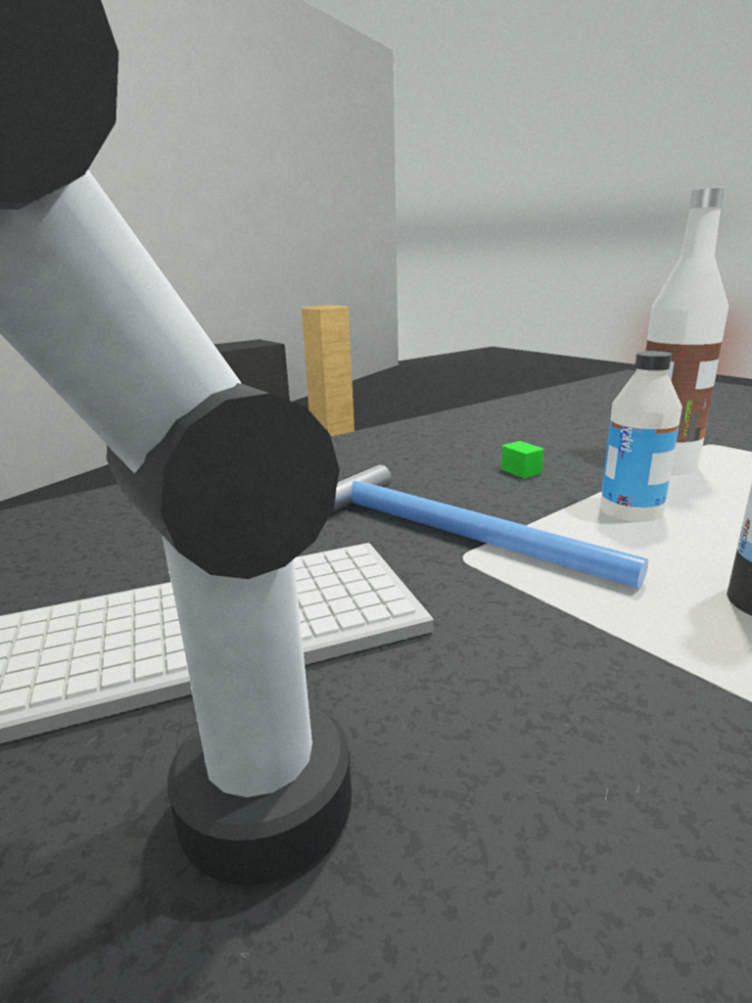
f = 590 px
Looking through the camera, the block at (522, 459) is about sixty-nine centimetres away.
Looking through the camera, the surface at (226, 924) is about twenty-four centimetres away.
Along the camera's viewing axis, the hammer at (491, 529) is fifty-three centimetres out.
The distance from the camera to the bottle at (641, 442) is fifty-five centimetres.
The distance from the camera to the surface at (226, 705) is twenty-four centimetres.
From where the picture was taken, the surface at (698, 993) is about twenty-one centimetres away.
